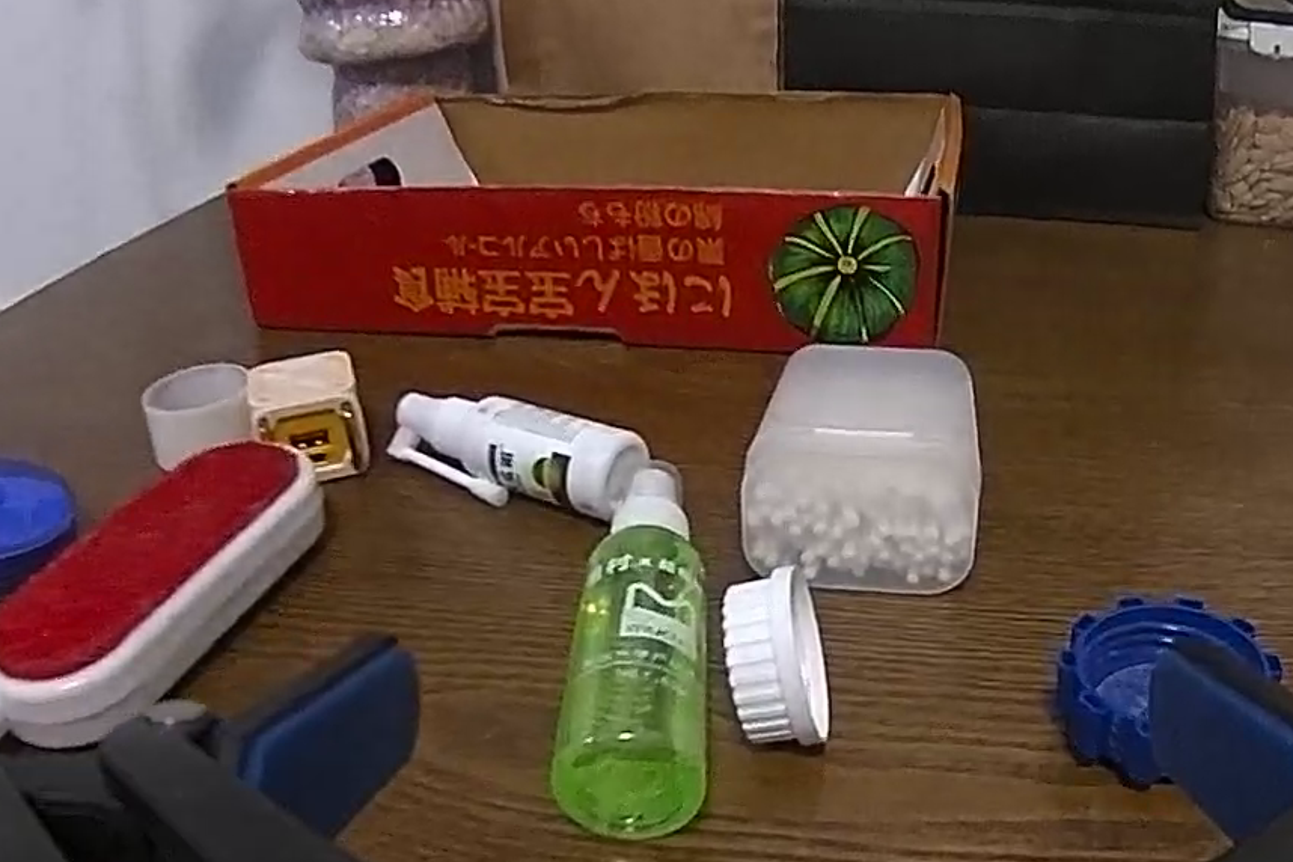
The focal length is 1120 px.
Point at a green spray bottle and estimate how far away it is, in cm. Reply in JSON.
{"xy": [630, 758], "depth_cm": 21.6}
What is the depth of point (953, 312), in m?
0.504
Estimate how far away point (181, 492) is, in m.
0.299
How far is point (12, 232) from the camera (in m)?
0.937
